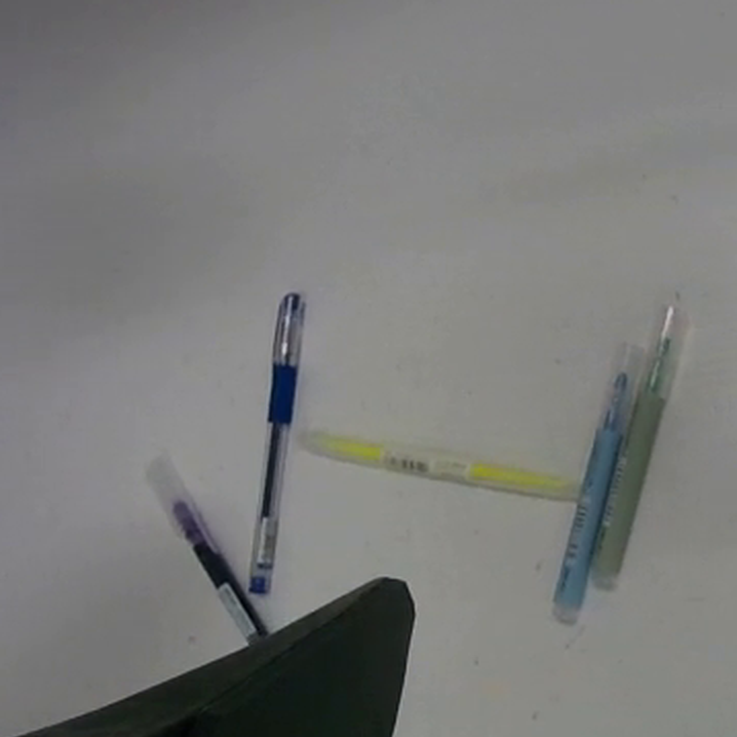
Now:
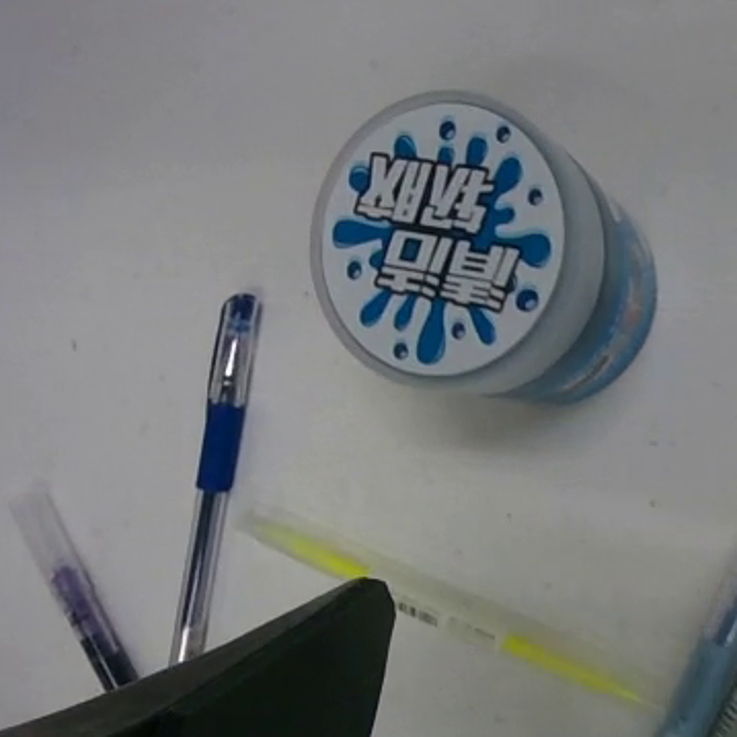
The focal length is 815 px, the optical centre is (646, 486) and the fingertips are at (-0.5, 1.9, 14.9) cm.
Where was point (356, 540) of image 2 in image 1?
[374, 434]
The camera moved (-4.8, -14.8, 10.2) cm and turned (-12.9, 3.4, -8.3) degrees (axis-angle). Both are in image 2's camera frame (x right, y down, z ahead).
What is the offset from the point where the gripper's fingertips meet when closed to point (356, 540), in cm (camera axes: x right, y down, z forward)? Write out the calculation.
Same point in image 1: (374, 434)
Lens distortion: small
With the camera's turn undone = (374, 434) rotated by (12.9, -3.4, 8.3) degrees = (330, 195)
Parallax in y = 195 − 540 = -345 px
Pixels from centre = 195 − 486 = -291 px
Depth = (focal length × move down − pixels from centre × move ahead) / parallax = (815 × (-14.8) − (-291) × 10.2) / (-345) = (-12062 − (-2968.2)) / (-345) = -9093.8 / (-345) = 26.4 cm
Right of the camera = (x − centre x) × depth / focal length = (356 − 646) × 26.4 / 815 = -9.4 cm
Down from the camera = (y − centre y) × depth / focal length = (540 − 486) × 26.4 / 815 = 1.7 cm
Offset = (right, down, depth) − fingertips = (-9.4, 1.7, 26.4) − (-0.5, 1.9, 14.9) = (-8.9, -0.2, 11.5) cm
Between the fingers? no
